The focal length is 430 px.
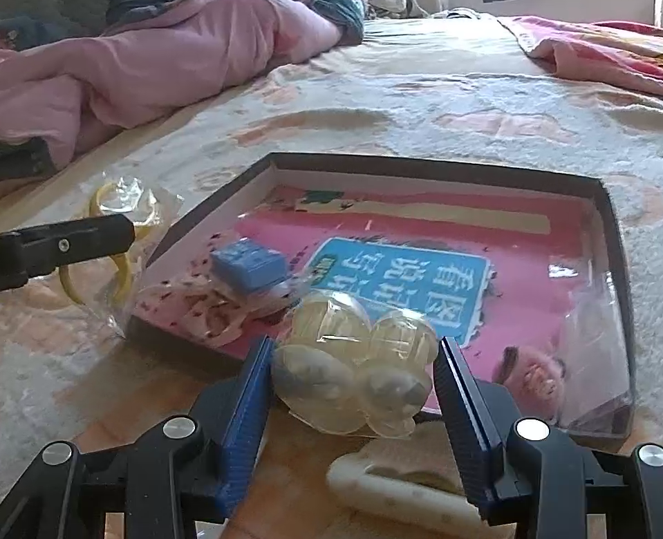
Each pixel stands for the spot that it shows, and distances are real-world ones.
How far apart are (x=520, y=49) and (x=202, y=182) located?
2.661 ft

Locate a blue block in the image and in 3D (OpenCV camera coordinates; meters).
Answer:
(249, 266), at (-0.047, -0.002, 0.238)

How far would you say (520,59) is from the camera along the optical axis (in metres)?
0.739

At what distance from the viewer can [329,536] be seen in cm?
15.1

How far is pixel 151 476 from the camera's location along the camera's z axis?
65 millimetres

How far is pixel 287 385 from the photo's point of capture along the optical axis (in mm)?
111

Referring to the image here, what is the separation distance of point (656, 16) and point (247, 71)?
2.554m

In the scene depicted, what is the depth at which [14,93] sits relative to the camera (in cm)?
60.2

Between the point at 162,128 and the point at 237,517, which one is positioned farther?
the point at 162,128

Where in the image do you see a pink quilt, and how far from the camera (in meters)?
(138, 65), 0.679 meters

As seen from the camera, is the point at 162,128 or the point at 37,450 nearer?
the point at 37,450

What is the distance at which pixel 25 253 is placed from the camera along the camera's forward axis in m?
0.124

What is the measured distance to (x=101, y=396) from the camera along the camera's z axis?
22.9 cm

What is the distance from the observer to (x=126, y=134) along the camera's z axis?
0.715m

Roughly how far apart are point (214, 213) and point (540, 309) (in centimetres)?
26.0

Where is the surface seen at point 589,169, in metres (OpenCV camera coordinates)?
(0.262, -0.099, 0.366)

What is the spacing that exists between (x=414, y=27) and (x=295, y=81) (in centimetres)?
77.8

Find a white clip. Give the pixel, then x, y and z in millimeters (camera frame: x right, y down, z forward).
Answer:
(408, 487), at (28, 83, 143)

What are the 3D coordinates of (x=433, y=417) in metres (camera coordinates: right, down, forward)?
(0.039, 0.058, 0.154)
